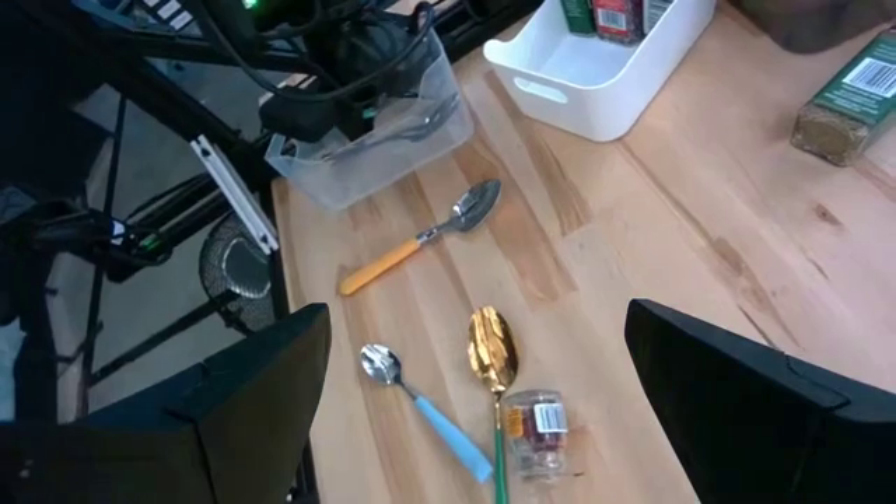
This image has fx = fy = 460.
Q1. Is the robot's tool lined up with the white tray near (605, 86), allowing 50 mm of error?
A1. No

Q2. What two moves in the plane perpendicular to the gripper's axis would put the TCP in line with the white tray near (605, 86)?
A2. 110 mm right / 50 mm up

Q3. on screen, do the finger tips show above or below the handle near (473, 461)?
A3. Above

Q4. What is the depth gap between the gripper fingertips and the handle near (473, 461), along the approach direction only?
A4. 160 mm

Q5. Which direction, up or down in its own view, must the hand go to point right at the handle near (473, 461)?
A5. Down

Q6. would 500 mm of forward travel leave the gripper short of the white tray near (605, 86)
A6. No

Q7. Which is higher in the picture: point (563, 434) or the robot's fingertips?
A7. The robot's fingertips

